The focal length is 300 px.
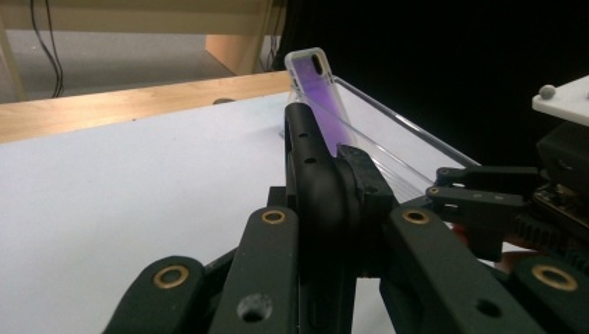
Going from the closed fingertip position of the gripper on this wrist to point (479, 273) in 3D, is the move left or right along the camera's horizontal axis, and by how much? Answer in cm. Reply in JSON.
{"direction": "right", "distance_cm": 2.4}

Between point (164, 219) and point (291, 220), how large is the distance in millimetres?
224

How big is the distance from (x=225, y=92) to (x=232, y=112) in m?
0.10

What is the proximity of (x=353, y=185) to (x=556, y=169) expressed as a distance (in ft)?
0.40

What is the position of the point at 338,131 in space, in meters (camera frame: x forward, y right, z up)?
(0.378, 0.055, 0.045)

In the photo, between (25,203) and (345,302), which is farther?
(25,203)

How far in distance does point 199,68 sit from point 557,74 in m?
1.79

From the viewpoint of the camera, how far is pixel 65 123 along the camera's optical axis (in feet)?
1.15

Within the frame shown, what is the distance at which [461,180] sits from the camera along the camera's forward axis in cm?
18.9

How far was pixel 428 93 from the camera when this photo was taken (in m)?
1.03

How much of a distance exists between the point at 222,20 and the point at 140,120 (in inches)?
53.65

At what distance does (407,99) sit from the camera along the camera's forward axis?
3.581 ft

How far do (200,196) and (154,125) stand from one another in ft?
0.41

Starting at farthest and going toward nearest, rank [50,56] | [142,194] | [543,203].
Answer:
1. [50,56]
2. [142,194]
3. [543,203]

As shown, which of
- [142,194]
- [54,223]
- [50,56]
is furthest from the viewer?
[50,56]

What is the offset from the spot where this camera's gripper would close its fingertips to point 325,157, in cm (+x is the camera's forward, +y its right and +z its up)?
(-1.6, 0.0, 0.5)

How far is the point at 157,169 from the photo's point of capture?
0.31 m

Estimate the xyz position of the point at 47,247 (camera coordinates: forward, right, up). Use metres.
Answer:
(0.220, -0.182, -0.059)

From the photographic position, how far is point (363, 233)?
3.25 inches

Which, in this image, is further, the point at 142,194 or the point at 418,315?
the point at 142,194

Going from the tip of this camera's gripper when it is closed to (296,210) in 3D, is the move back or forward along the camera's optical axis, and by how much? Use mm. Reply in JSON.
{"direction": "back", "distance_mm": 20}

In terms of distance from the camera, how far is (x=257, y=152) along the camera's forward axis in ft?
1.22

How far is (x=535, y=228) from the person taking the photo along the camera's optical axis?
0.491ft

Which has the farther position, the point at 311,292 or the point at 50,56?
the point at 50,56

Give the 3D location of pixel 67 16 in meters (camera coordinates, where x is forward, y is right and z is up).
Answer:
(1.139, -0.865, 0.575)

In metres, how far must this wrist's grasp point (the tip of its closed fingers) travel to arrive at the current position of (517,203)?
0.12

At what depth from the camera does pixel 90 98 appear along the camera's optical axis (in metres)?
0.40
